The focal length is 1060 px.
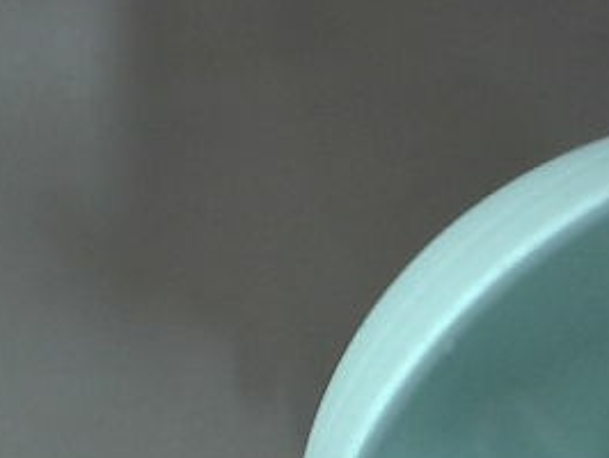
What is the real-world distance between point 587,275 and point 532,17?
2.10 inches

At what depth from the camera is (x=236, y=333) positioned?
20.8 centimetres

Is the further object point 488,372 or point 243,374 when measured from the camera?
point 243,374

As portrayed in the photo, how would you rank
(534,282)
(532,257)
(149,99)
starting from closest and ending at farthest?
1. (532,257)
2. (534,282)
3. (149,99)

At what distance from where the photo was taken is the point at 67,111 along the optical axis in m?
0.192

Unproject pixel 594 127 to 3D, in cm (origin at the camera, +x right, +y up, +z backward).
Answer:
(5.5, 2.0, -20.8)

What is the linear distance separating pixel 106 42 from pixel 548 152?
87 millimetres

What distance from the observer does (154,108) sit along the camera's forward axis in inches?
7.64

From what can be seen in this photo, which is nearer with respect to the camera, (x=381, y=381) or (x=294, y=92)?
(x=381, y=381)

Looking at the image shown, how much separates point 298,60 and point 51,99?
4.6cm

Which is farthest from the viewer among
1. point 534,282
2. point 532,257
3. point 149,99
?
point 149,99

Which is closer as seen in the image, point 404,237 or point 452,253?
point 452,253

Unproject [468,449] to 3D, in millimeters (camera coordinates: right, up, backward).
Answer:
(27, -37, -184)

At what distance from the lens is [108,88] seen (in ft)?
0.630

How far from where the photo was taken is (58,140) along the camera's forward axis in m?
0.193

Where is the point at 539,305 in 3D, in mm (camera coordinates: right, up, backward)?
(38, -12, -176)

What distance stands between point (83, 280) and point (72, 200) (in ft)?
0.052

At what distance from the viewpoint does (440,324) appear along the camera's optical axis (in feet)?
0.450

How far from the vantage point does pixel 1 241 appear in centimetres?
19.6

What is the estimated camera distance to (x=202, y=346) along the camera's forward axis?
207 mm

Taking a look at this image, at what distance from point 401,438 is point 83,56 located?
0.087m

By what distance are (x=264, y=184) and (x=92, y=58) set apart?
4.0 cm

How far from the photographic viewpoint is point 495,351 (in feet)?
0.587
